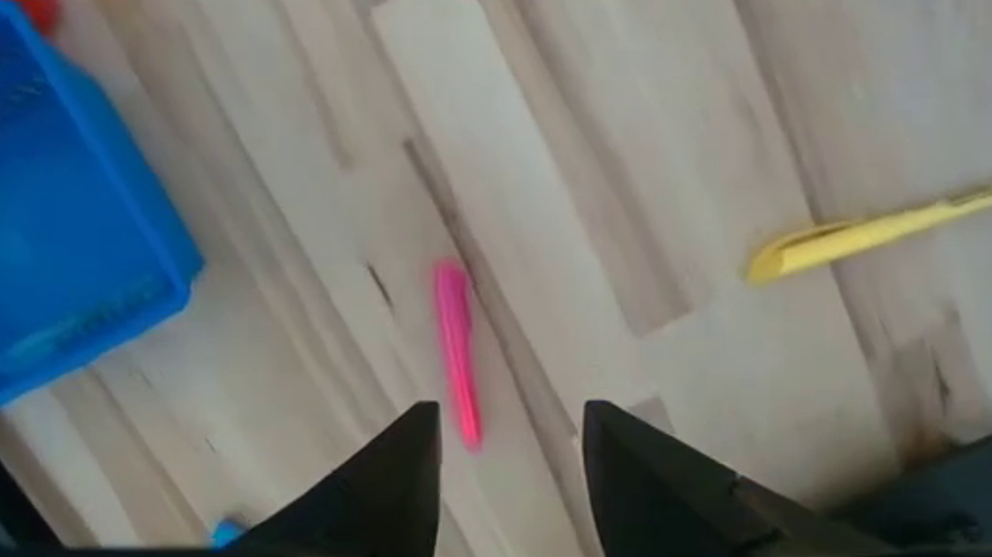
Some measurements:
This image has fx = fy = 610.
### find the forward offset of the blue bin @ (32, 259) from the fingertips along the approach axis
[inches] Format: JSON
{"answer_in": 6.4}

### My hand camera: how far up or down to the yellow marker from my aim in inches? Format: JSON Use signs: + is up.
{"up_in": 0.1}

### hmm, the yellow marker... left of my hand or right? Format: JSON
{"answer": "right"}

